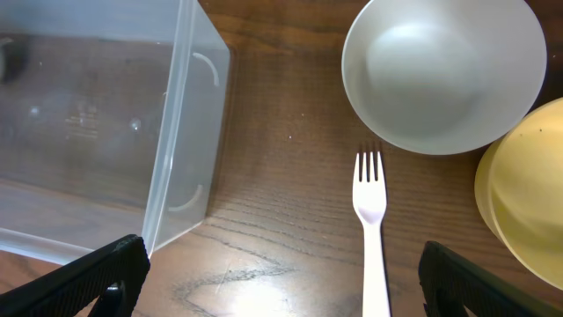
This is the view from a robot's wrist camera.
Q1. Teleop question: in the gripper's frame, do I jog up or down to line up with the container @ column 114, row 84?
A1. The gripper should go up.

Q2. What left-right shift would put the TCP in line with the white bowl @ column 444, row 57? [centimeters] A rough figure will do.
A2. Estimate: 13 centimeters to the right.

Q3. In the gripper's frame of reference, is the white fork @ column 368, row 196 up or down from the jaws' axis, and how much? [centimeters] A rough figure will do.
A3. Move the gripper 5 centimeters down.

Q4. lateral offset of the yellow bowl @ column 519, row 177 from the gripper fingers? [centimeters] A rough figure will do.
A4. Around 18 centimeters to the right.

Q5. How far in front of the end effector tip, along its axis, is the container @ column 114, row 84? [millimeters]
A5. 205 millimeters forward.

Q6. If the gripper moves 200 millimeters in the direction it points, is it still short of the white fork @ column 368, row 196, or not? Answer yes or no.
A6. no

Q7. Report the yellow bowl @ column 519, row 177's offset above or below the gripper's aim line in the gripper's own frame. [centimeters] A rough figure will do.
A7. The gripper should go 3 centimeters down.

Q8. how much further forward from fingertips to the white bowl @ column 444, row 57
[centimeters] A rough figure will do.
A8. It's 16 centimeters.

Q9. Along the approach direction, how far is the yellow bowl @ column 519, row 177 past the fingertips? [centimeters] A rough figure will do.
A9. Roughly 11 centimeters ahead of the tips.

